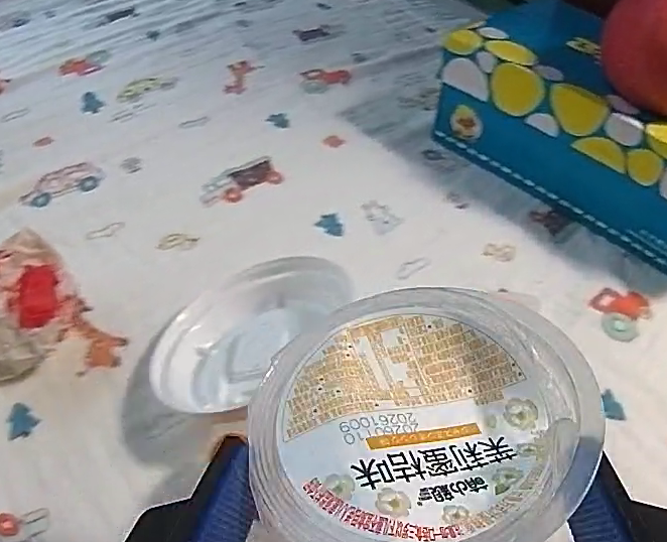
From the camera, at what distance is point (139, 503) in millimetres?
231

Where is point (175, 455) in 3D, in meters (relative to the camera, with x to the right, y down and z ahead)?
(-0.068, 0.077, 0.249)

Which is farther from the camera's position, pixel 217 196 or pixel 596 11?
pixel 596 11

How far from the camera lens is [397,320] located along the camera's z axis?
133 mm

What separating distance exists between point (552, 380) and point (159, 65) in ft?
1.439

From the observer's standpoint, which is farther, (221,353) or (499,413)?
(221,353)

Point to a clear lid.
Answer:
(245, 347)

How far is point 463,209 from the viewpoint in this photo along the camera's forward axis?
1.250 ft

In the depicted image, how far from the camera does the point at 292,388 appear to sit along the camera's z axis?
12.5cm

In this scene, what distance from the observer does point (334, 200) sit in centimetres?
37.3

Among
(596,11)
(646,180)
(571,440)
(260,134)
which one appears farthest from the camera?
(596,11)

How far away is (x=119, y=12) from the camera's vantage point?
53.7 centimetres

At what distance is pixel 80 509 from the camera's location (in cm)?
22.5

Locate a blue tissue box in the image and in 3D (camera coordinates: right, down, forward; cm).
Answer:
[599,135], at (15.3, -8.0, 33.2)

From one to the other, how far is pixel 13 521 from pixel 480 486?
0.666 feet

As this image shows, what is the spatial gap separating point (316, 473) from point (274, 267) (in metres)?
0.189

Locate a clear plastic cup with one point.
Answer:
[425, 432]

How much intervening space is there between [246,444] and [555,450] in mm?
60

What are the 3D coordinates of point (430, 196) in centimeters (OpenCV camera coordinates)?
(6.1, -4.7, 38.7)

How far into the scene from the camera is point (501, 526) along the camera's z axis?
10.1 centimetres
